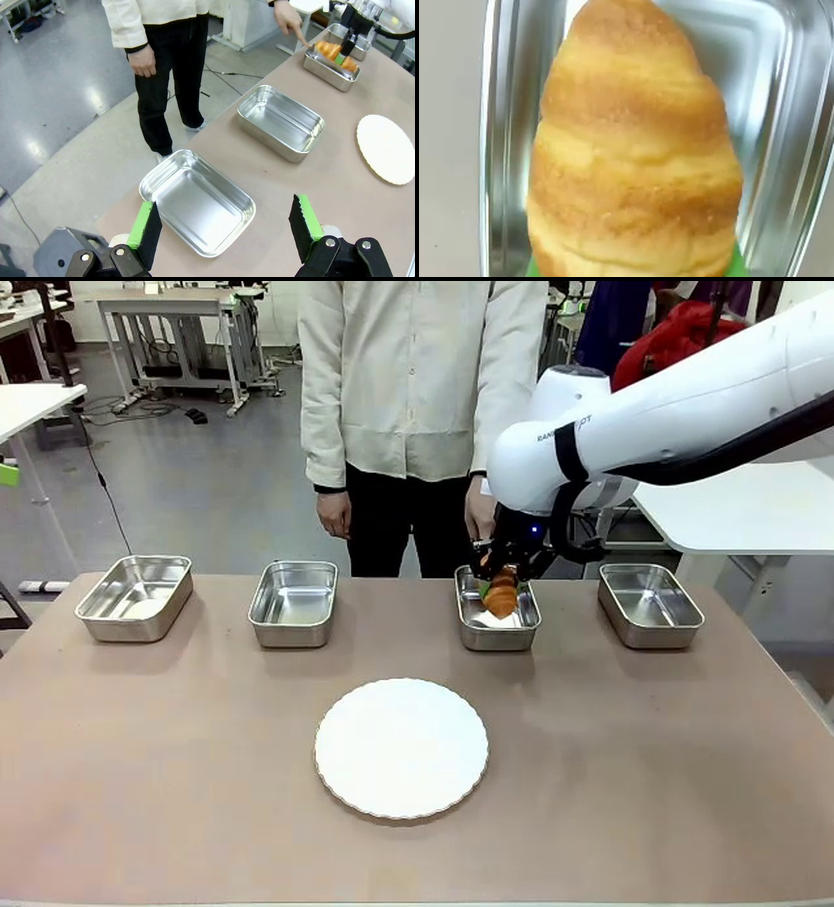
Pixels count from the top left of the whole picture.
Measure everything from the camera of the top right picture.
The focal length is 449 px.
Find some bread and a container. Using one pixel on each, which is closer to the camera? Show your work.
Bread: at (633, 179), depth ≈ 10.0 cm
Container: at (817, 129), depth ≈ 15.3 cm
Depths: 10.0 < 15.3
Closer: bread
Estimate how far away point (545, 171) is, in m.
0.11
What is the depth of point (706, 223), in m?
0.10
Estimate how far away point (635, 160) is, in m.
0.10
